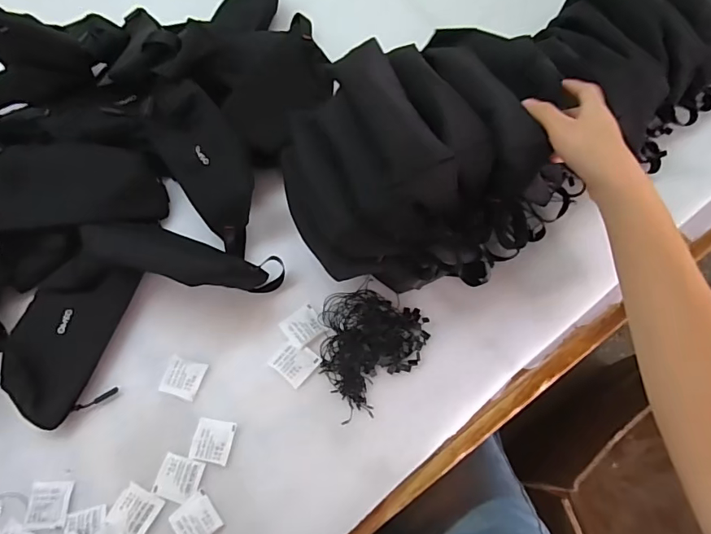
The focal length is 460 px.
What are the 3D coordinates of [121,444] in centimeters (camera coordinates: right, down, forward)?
(-23.6, 17.8, 46.1)

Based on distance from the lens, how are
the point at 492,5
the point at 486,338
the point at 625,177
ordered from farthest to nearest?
the point at 492,5
the point at 486,338
the point at 625,177

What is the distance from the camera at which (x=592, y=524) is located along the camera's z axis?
39.91 inches

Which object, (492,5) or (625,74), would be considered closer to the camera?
(625,74)

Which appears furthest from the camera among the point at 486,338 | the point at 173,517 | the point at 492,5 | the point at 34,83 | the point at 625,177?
the point at 492,5

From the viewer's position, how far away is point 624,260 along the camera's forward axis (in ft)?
1.203

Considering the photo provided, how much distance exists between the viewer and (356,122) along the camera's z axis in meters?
0.415

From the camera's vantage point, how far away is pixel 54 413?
462 millimetres

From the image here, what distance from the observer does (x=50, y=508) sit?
0.436m

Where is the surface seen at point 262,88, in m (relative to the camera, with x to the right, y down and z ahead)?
(-0.112, -0.215, 0.552)

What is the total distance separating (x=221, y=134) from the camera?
1.673ft

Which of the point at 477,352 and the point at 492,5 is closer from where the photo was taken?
the point at 477,352

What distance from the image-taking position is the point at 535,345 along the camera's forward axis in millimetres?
488

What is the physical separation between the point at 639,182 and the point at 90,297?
54.3cm

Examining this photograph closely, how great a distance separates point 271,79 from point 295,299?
10.81 inches

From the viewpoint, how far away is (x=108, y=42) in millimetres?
590

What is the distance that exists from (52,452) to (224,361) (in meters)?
0.186

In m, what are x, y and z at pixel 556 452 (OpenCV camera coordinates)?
(0.414, 0.380, 0.940)

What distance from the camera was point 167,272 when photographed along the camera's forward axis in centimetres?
44.7

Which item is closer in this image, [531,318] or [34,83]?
[531,318]

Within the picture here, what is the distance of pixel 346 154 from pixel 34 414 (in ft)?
1.318

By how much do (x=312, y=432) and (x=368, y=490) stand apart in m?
0.076

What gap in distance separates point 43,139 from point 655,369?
0.664 metres
